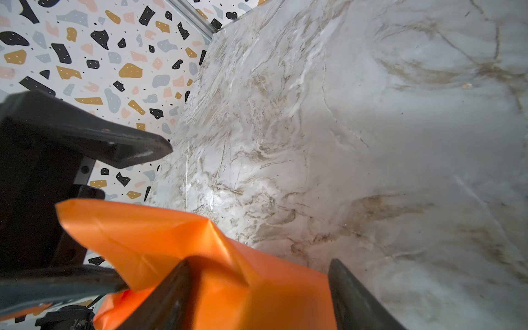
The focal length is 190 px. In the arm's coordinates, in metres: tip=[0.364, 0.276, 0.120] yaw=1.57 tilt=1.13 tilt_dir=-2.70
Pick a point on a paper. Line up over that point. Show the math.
Paper: pixel (257, 300)
Spot straight below the gripper: (261, 269)
Offset right in the picture ≈ 0.011 m (measured parallel to the ground, though from here the point appears left of the landing spot)
Offset up in the picture ≈ -0.011 m
Picture right, in the arm's axes = (cos(yaw), sin(yaw)) = (cos(1.57), sin(1.57)) = (0.001, 1.000)
Picture up, in the arm's axes = (-sin(yaw), cos(yaw)) = (-1.000, 0.001)
Move = offset right * picture right + offset up * picture up = 0.011 * (0.001, 1.000) + (-0.011) * (-1.000, 0.001) = (0.011, 0.011) m
Goal = tip + move = (0.364, 0.276) + (0.011, 0.011) = (0.375, 0.287) m
Length of the move = sqrt(0.011^2 + 0.011^2) = 0.016 m
Lined up to begin with (within 0.02 m)? 0.016 < 0.02, so yes
